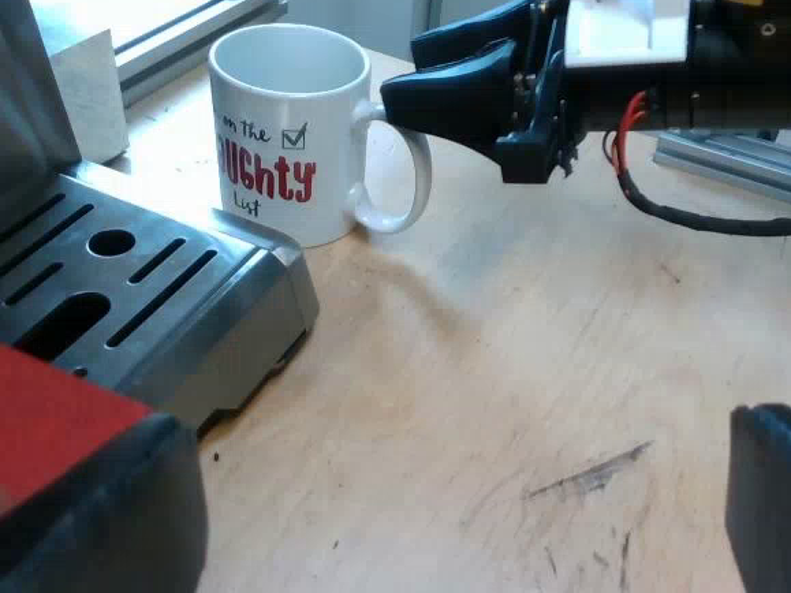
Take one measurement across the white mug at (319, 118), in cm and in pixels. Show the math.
Actual span ≈ 11.8 cm
Edges: (311, 26), (331, 241)
Span in the image = sqrt((331 - 311)^2 + (241 - 26)^2) = 216 px
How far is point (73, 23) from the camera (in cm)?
45.5
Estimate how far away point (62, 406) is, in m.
0.116
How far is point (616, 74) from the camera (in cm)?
34.9
